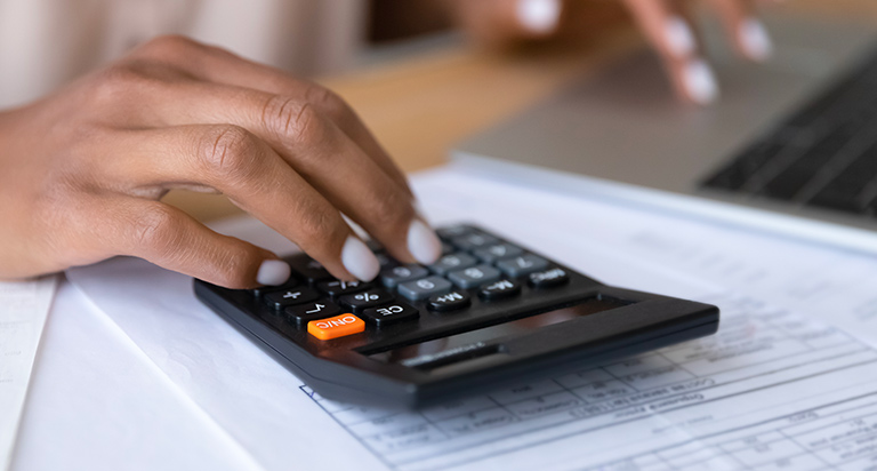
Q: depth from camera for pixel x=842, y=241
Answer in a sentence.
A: The range from the camera to pixel x=842, y=241 is 43.9 cm.
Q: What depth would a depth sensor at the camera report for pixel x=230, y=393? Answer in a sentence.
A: The range from the camera to pixel x=230, y=393 is 33.2 cm.
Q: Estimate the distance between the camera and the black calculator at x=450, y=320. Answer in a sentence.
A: The black calculator at x=450, y=320 is at a depth of 34.7 cm.
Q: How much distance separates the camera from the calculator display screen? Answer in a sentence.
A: The calculator display screen lies at roughly 33.5 cm from the camera.
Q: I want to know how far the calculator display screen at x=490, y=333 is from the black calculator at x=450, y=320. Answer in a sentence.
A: The estimated distance from the black calculator at x=450, y=320 to the calculator display screen at x=490, y=333 is 1.6 cm.
